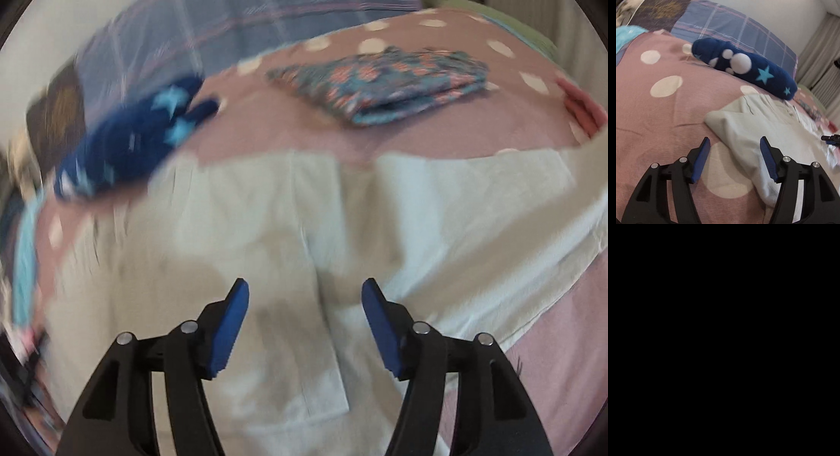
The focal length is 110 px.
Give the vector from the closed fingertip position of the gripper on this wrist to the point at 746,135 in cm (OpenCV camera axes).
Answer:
(1.4, -0.4, 0.3)

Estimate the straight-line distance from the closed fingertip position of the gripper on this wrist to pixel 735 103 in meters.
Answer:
0.08

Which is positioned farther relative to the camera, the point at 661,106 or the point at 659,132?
the point at 661,106

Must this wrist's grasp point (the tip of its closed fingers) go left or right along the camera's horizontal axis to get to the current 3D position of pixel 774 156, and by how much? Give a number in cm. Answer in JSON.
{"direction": "right", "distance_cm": 2.9}

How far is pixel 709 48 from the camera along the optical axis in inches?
10.37

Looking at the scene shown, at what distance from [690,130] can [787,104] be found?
336 millimetres

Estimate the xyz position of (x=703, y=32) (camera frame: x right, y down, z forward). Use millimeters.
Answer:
(-200, -602, 627)

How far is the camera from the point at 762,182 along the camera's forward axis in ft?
0.30

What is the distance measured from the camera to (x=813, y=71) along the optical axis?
111.9cm

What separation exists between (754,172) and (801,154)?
0.13m

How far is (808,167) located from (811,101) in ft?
3.48

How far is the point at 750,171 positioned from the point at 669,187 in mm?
89

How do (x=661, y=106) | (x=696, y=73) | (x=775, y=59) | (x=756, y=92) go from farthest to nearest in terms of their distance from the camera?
(x=775, y=59)
(x=756, y=92)
(x=696, y=73)
(x=661, y=106)

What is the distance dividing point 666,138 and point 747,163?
96 millimetres

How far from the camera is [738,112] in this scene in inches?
6.83

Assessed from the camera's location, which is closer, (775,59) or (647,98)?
(647,98)

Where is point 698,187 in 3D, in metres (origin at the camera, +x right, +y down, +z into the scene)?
(-0.030, 0.071, 0.079)

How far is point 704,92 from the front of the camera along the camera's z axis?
189mm

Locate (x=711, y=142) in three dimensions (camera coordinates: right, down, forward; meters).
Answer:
(-0.020, 0.037, 0.124)

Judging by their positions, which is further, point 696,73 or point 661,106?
point 696,73

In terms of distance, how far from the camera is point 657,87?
16.4 centimetres

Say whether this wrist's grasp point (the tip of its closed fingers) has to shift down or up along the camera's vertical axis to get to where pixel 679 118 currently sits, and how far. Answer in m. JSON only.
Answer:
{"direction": "up", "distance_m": 0.026}

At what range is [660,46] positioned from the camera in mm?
274

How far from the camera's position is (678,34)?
55.0cm

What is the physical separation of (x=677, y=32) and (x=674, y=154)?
0.83 metres

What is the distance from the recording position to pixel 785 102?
1.117ft

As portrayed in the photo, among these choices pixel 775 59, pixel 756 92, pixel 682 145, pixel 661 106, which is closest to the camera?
pixel 682 145
